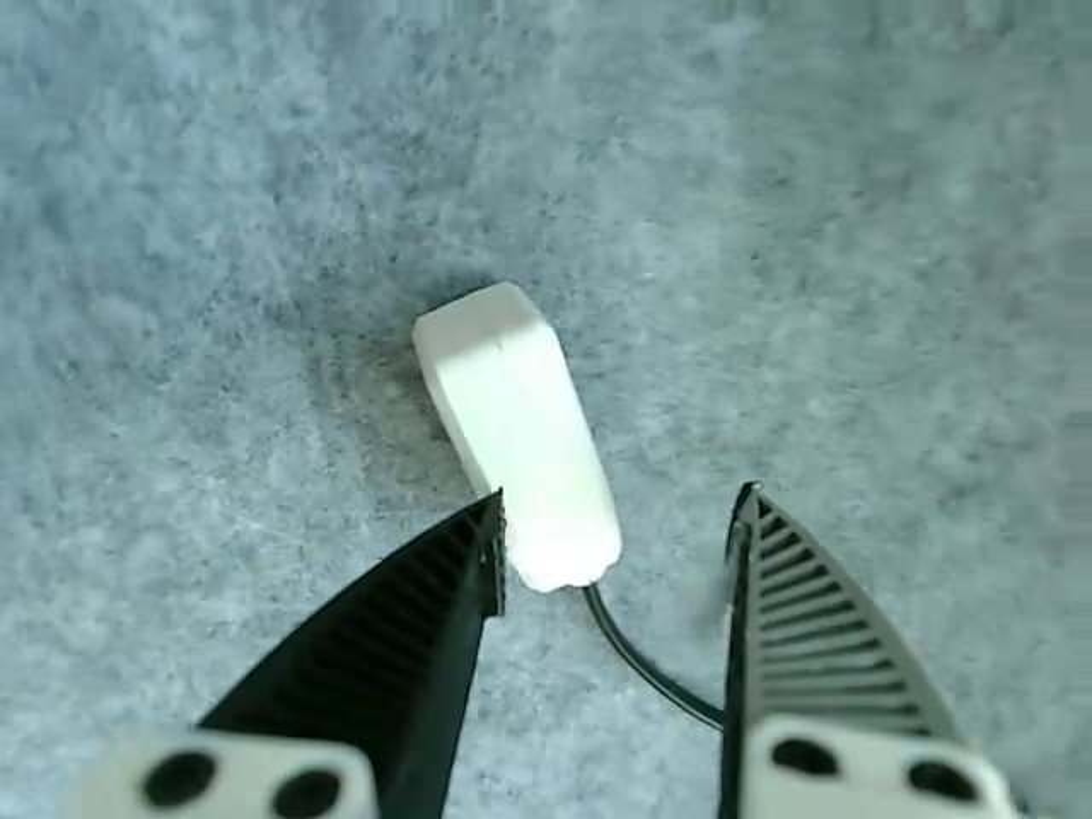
Determine the physical width of the white rectangular plastic outlet socket. No need to be exact. Use a full sentence. Answer: The breadth of the white rectangular plastic outlet socket is about 23 mm.
What is the maximum extent of the white rectangular plastic outlet socket? No need to be exact. Use a full sentence. Answer: Tip to tip, the white rectangular plastic outlet socket measures about 56 mm.
